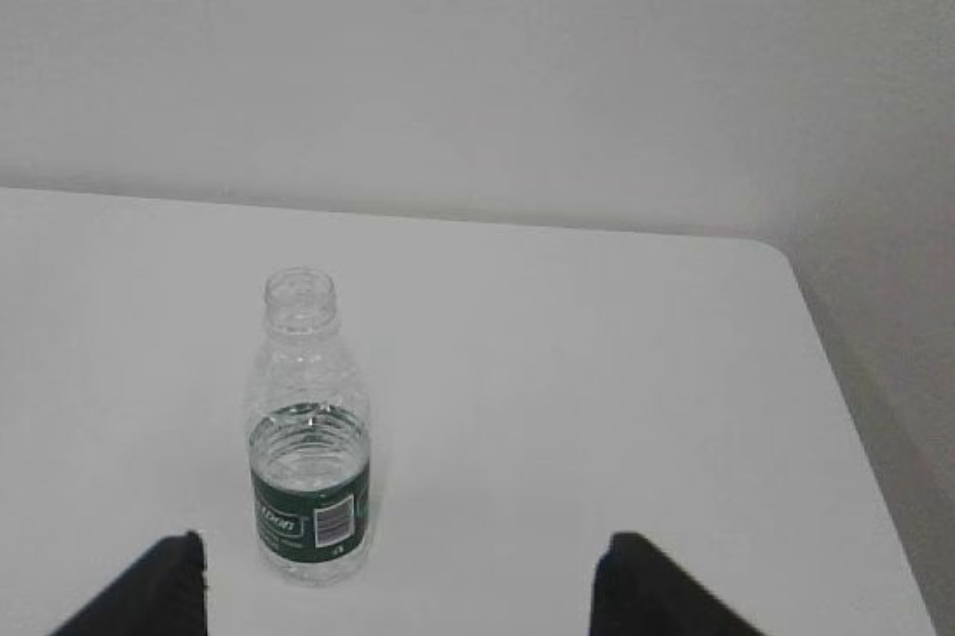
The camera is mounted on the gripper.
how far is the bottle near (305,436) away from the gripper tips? 0.263 m
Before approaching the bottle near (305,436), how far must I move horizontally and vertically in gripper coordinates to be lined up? left: 0.035 m / down: 0.104 m
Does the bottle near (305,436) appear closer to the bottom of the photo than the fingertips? no
